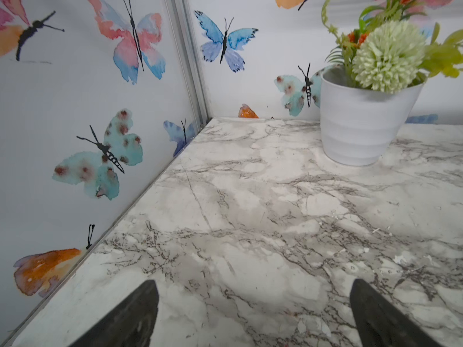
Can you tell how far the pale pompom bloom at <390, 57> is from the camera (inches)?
7.5 in

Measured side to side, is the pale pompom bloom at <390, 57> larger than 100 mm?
Nope

